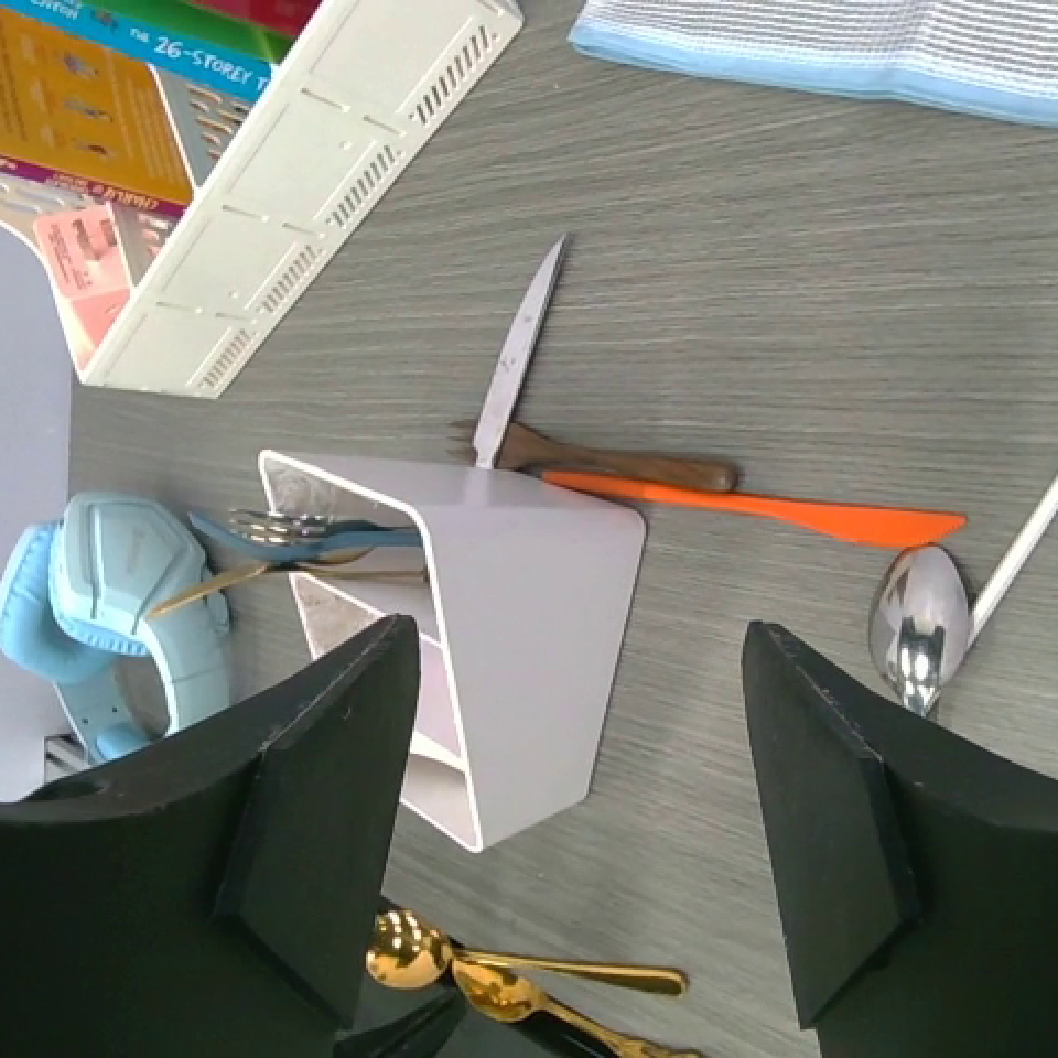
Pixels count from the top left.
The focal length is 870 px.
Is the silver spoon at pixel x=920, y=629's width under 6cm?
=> yes
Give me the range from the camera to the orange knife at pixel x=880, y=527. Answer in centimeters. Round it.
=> It's 32cm away.
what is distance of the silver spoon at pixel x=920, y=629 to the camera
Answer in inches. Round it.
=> Its depth is about 12in.
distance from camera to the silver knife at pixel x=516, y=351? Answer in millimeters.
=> 417mm from the camera.
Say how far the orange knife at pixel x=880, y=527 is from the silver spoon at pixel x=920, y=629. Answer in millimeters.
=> Close to 39mm.
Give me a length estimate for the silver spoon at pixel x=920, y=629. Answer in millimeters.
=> 48mm.
